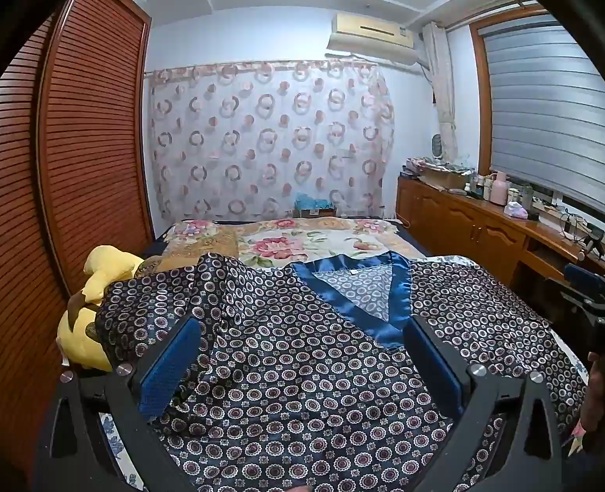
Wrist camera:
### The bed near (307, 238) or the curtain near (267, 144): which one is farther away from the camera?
curtain

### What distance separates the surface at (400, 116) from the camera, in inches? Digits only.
78.2

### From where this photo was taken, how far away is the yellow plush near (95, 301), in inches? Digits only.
15.4

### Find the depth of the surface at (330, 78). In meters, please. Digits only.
1.780

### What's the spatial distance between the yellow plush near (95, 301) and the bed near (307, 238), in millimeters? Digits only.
1052

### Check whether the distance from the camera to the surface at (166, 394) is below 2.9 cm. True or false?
False

